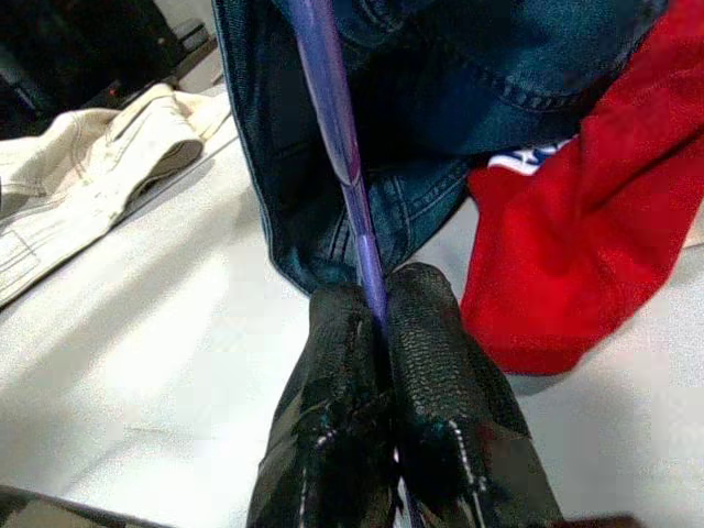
Report the depth value at the point at [202, 425]. A rough figure will do.
About 22 centimetres
Report the depth value at the point at [513, 245]. A rough figure will do.
About 18 centimetres
Report the depth value at the point at [174, 376]. A rough figure will do.
About 26 centimetres
Report the depth value at the point at [59, 453]. A rough figure will do.
About 25 centimetres
Report the depth value at the point at [308, 283]. A rough figure will do.
About 23 centimetres
